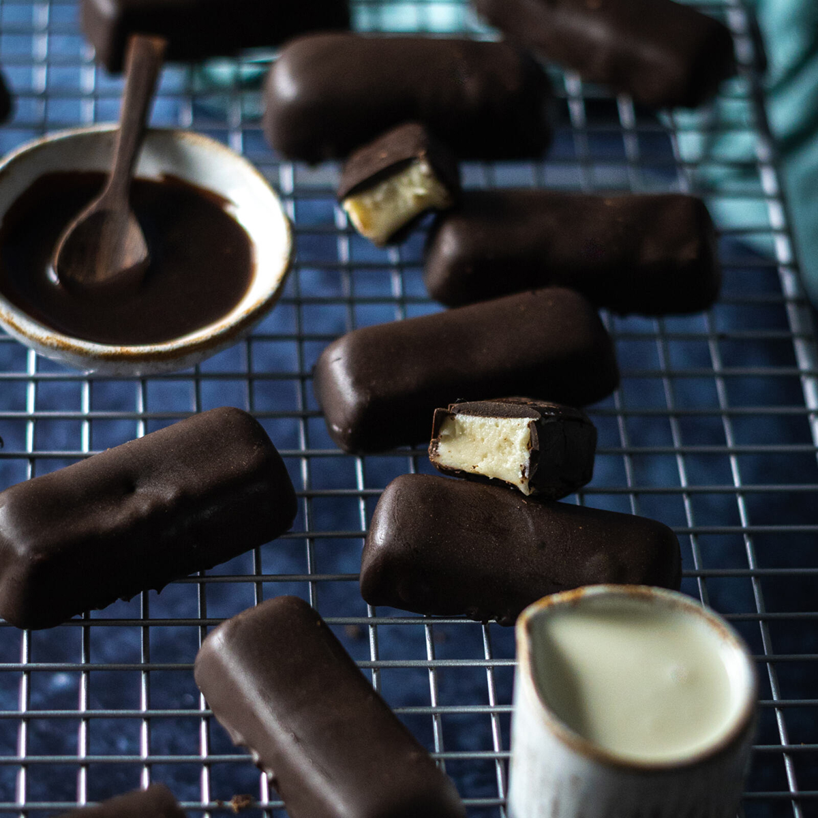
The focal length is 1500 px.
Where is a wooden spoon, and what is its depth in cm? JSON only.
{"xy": [110, 216], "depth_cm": 38.9}
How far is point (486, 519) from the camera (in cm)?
34.0
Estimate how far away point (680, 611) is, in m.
0.294
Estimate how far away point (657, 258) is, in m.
0.391
